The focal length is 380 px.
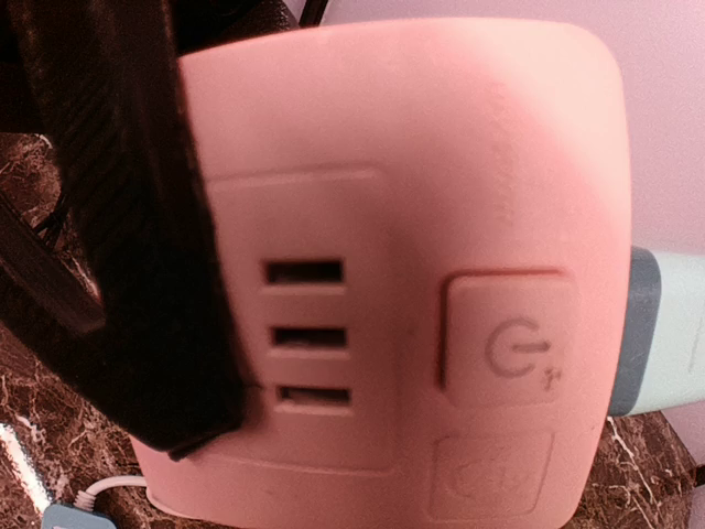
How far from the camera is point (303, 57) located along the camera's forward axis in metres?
0.030

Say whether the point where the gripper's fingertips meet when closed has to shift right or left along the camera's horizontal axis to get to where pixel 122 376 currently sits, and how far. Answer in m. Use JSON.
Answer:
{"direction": "left", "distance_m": 0.023}

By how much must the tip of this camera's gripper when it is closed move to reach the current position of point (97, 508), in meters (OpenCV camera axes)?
(-0.167, 0.114, 0.089)

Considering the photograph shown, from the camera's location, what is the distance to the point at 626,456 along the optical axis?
370mm

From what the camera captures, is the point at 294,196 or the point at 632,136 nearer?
the point at 294,196

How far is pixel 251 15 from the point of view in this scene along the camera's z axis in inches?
3.48

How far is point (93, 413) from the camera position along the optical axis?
0.724ft

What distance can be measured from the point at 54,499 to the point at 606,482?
1.844 feet

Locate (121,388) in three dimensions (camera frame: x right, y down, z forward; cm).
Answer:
(-2.3, 1.3, 3.4)

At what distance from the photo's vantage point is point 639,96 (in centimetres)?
36.1

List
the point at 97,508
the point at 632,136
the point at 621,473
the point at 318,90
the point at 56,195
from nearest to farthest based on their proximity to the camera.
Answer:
the point at 318,90 < the point at 97,508 < the point at 56,195 < the point at 621,473 < the point at 632,136

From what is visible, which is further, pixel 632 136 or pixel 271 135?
pixel 632 136

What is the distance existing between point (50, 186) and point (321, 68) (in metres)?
0.422

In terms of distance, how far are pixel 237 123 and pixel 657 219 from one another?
597 millimetres

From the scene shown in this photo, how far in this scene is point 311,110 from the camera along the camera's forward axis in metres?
0.030

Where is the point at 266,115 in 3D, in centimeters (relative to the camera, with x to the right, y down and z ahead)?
(-0.7, -1.3, 3.1)

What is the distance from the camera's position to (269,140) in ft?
0.103

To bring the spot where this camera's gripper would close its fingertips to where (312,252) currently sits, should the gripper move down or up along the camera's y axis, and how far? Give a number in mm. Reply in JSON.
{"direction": "up", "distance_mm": 53}

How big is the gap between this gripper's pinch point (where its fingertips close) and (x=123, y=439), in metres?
0.214

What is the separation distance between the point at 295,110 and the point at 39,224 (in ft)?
1.257

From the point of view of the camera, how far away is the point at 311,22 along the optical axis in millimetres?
641

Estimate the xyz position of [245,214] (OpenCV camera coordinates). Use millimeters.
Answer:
(-9, -5, 33)

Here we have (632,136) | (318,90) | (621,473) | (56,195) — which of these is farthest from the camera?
(632,136)

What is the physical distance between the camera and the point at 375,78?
0.029 meters

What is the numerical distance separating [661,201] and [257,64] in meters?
0.589

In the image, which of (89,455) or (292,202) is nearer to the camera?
(292,202)
